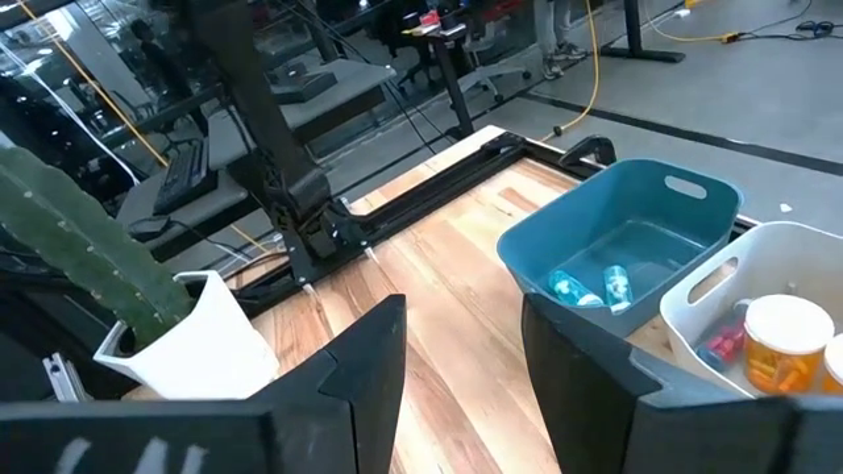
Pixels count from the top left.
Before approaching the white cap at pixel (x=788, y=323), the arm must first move 23 cm to the right and 10 cm down.
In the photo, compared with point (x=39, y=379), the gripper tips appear higher.
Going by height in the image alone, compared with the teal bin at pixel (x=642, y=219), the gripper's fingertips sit lower.
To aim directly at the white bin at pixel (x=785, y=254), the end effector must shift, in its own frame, down.
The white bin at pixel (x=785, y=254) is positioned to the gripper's right.
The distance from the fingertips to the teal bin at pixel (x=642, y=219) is 45 cm.
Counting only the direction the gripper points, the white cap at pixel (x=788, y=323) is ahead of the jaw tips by 15 cm.
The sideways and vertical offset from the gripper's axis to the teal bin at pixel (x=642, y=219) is 23 cm to the right and 10 cm down.
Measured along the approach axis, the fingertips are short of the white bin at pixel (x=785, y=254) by 22 cm.
